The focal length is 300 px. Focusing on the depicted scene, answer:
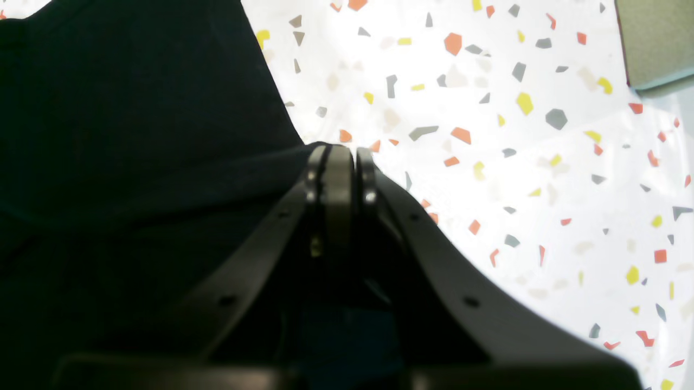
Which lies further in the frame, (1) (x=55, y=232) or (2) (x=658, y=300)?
(2) (x=658, y=300)

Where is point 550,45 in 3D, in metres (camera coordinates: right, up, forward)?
(0.135, 0.100, 0.197)

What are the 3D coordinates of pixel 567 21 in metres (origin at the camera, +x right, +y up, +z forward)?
(0.148, 0.118, 0.198)

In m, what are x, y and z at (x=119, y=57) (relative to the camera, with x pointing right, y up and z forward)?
(-0.134, 0.081, 0.172)

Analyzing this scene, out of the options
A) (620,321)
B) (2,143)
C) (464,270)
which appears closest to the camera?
(464,270)

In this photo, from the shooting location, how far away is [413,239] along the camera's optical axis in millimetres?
74

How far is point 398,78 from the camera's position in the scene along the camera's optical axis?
0.188 m

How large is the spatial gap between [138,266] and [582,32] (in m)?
0.311

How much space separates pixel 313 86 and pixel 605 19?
206mm

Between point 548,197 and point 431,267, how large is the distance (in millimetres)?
171

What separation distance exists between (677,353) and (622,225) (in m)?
0.096

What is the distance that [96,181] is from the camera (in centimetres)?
15.7

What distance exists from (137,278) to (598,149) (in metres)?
0.292

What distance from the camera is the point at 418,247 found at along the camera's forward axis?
0.072 metres

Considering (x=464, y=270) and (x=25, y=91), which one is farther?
(x=25, y=91)

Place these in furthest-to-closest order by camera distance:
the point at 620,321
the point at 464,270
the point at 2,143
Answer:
the point at 620,321
the point at 2,143
the point at 464,270

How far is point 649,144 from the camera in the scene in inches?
7.85

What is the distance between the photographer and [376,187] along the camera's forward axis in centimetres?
9.6

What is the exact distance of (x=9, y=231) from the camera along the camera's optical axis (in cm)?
15.2

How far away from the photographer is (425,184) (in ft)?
0.616

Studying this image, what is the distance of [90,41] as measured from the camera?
0.562 feet

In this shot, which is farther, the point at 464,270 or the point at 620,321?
the point at 620,321
